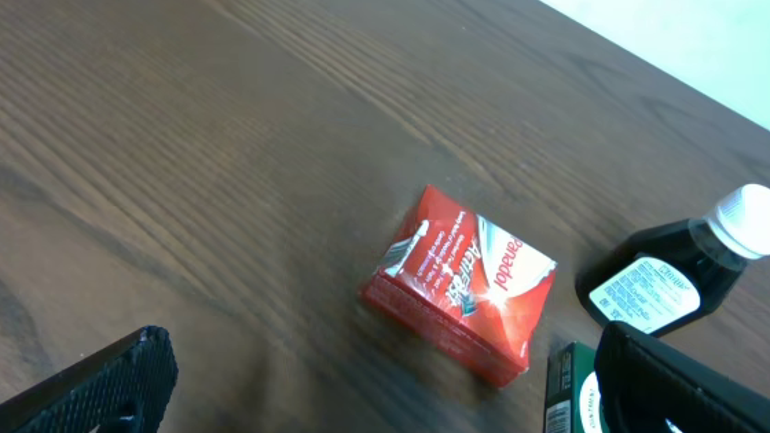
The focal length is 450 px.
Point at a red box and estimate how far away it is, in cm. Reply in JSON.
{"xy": [461, 281], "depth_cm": 21.9}
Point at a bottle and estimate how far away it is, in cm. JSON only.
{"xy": [660, 283], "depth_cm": 23.1}
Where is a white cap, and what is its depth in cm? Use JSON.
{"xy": [754, 221], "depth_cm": 19.5}
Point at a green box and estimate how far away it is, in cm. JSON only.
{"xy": [574, 415], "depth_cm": 20.3}
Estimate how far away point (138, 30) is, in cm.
31.2
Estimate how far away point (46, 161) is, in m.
0.231
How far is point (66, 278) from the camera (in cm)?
20.0
